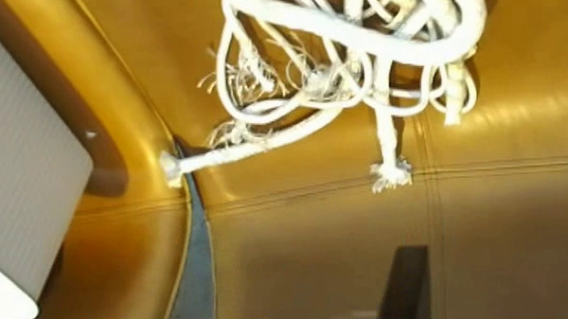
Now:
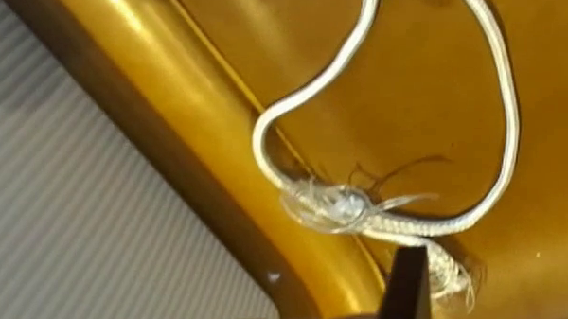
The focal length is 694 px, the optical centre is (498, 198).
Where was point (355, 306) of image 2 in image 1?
[152, 162]
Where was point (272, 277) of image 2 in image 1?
[89, 135]
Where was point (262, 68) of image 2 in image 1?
out of view
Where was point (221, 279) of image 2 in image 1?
[47, 129]
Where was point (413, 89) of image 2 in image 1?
[203, 16]
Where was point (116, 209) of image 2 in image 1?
out of view
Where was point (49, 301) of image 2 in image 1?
out of view
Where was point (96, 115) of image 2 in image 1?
out of view
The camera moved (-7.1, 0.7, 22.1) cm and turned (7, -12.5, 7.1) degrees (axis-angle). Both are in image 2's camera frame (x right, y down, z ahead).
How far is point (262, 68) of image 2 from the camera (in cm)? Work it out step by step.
Match in image 1: out of view, so can't triangulate
Estimated depth ~ 35.8 cm
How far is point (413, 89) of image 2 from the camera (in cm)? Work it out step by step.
Match in image 1: (203, 16)
Lens distortion: small
Corrected for the turn = (203, 16) rotated by (-7, 12.5, -7.1) degrees = (360, 139)
Parallax in x = 360 - 413 = -53 px
Pixels from centre = 360 - 498 = -138 px
Depth = (focal length * move right - pixels from centre * move ahead) / parallax = (694 * (-7.1) - (-138) * 22.1) / (-53) = (-4927.4 - (-3049.8)) / (-53) = -1877.6 / (-53) = 35.4 cm
